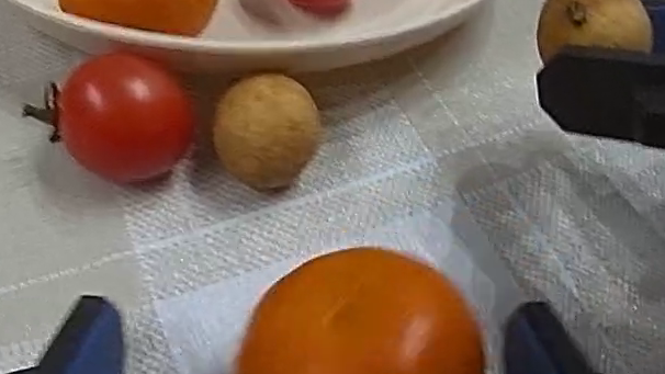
Input: If the brown longan-like fruit seen at (594, 14) and the small brown fruit seen at (267, 129) were packed into a tray keeping their left-to-right order from the photo, which end would the brown longan-like fruit seen at (594, 14) go in, right or left?
Output: right
Input: Sweeping the tomato seen at (124, 116) farther from the brown longan-like fruit seen at (594, 14): fingers go on which side of the tomato seen at (124, 116), right or left, in the camera view?
Output: right
Input: In a photo editor, should I drag the small brown fruit seen at (267, 129) left or right to bring it horizontally closer to the tomato seen at (124, 116)?
Output: left
Input: Using the usual image convention with the origin at the top-left corner, which has a greater row index: the tomato seen at (124, 116) or the brown longan-like fruit seen at (594, 14)?
Output: the tomato
